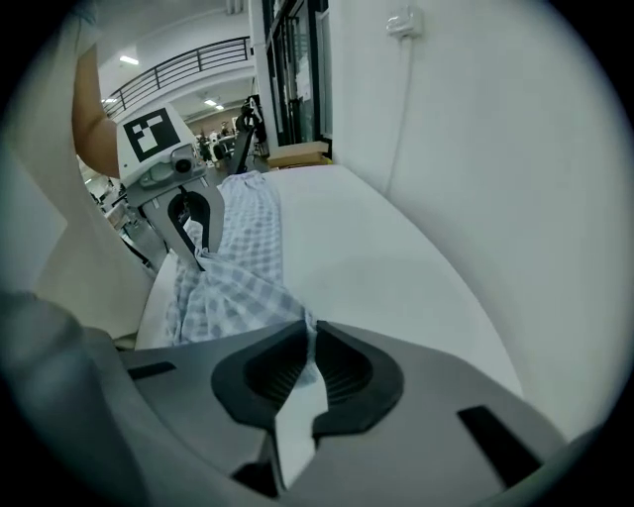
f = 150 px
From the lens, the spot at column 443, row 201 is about 10.9 inches away.
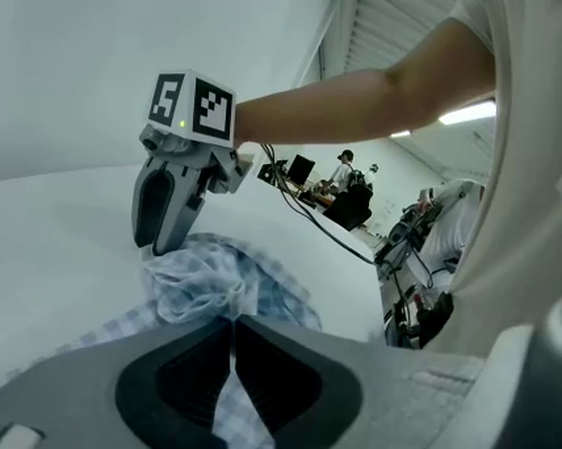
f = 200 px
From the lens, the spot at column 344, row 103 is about 8.3 inches away.
